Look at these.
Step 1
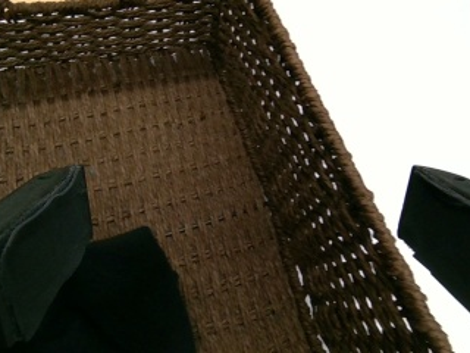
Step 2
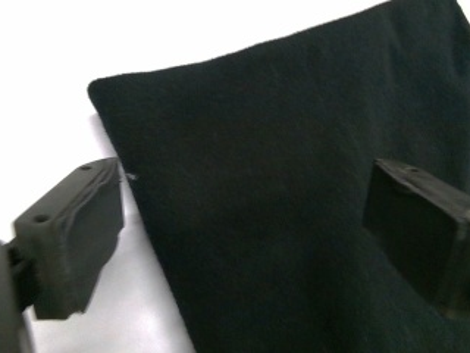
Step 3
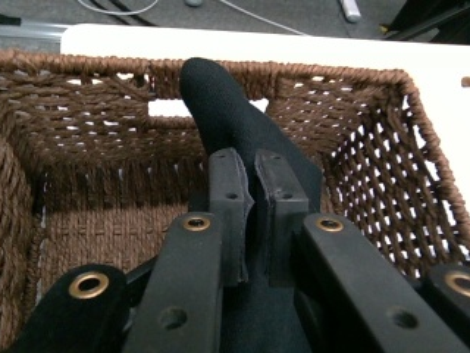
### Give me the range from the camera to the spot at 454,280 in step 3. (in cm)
6.2cm

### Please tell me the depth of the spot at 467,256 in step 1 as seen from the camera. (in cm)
7.4cm

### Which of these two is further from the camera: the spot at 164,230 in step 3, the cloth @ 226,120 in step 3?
The spot at 164,230 in step 3

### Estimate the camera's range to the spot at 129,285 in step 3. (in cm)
6.6cm

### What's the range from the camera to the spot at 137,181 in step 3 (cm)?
26.2cm

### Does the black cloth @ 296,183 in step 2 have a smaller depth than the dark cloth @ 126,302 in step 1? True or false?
True

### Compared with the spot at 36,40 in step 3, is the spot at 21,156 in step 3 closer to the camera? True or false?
True

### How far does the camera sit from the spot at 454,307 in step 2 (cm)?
7.0cm

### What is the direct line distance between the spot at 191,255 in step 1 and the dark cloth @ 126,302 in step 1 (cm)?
5.7cm

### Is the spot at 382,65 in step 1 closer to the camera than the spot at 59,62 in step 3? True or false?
False

